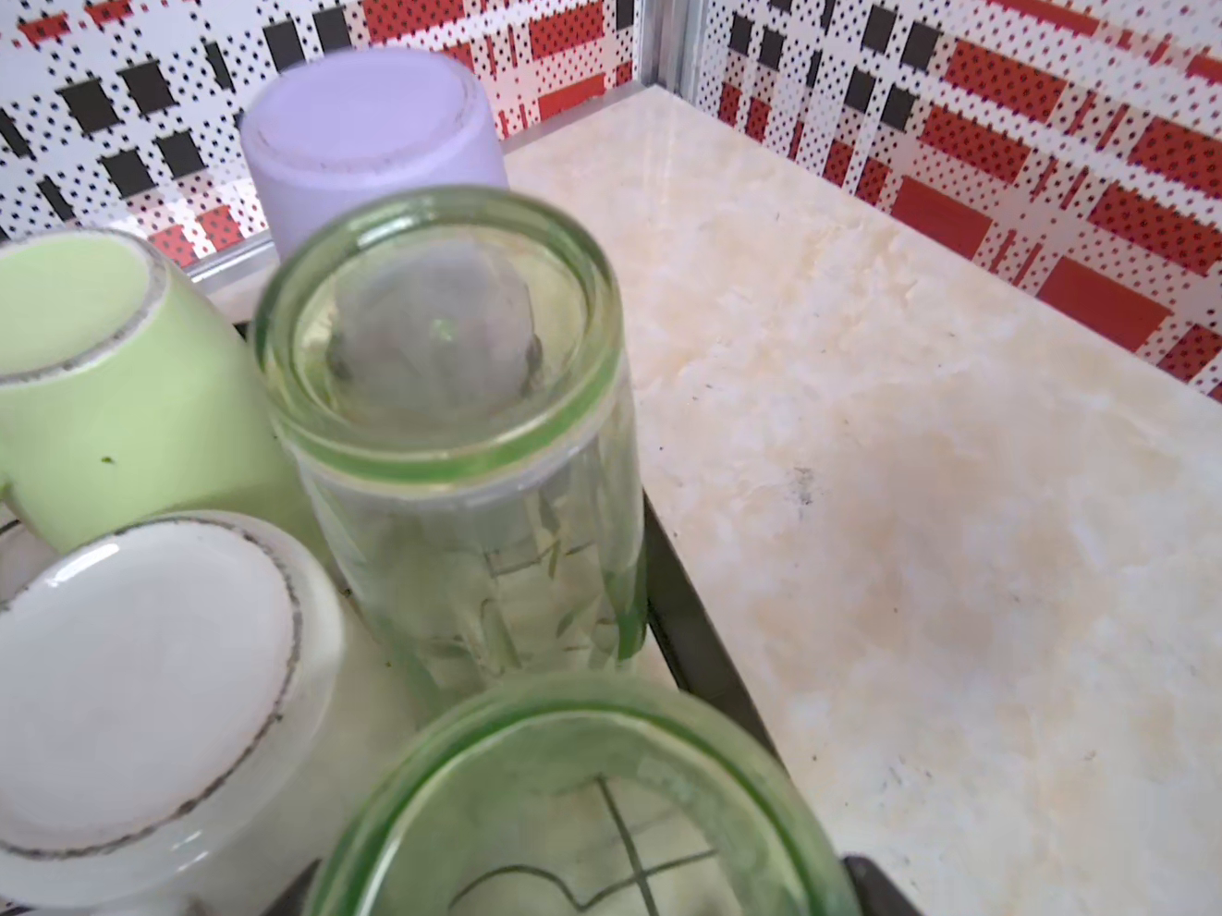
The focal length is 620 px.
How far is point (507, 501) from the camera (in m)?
0.097
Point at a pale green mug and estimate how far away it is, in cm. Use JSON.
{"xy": [87, 375], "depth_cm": 14.7}
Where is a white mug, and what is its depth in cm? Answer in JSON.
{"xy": [179, 722], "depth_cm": 12.9}
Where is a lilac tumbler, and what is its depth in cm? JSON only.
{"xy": [364, 125], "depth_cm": 15.0}
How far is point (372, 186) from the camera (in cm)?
14.3
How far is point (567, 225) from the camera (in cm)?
11.3
